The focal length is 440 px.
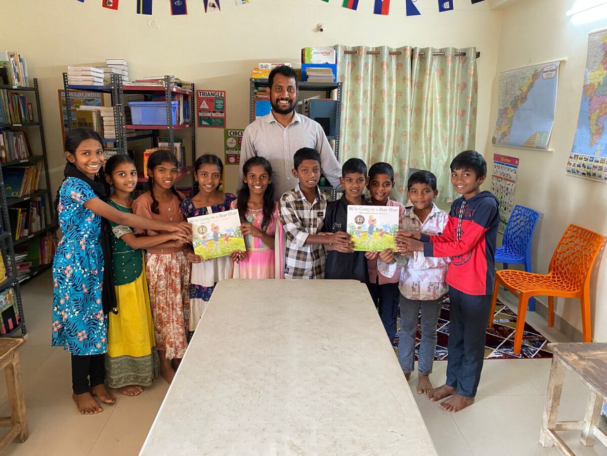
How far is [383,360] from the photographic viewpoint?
4.37ft

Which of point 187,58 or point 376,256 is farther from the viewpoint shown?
point 187,58

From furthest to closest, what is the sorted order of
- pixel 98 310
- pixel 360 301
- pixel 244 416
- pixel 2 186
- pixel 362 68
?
pixel 362 68 → pixel 2 186 → pixel 98 310 → pixel 360 301 → pixel 244 416

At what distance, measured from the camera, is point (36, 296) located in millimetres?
3783

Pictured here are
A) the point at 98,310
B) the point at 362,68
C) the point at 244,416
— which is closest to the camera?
the point at 244,416

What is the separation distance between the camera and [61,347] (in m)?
2.95

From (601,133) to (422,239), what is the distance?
1632mm

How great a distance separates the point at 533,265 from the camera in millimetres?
3652

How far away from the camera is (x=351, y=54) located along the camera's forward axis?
4082mm

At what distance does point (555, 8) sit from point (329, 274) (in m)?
2.92

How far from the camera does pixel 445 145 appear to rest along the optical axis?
14.0 ft

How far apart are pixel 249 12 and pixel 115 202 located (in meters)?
2.68

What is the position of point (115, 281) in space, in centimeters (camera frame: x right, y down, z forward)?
(-96, 27, 221)

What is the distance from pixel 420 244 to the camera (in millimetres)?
2057

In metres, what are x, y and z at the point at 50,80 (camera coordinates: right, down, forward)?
(-2.41, -1.41, 4.16)

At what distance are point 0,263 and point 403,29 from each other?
3.84m

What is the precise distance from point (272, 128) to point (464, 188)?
3.93ft

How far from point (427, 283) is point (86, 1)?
394 cm

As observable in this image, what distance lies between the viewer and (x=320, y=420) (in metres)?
1.06

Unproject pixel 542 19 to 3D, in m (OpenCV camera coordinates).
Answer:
(1.95, -1.70, 3.56)

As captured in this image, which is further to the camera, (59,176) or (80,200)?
(59,176)

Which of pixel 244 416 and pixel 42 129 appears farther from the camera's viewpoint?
pixel 42 129

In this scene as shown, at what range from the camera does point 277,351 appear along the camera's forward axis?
1.37 m
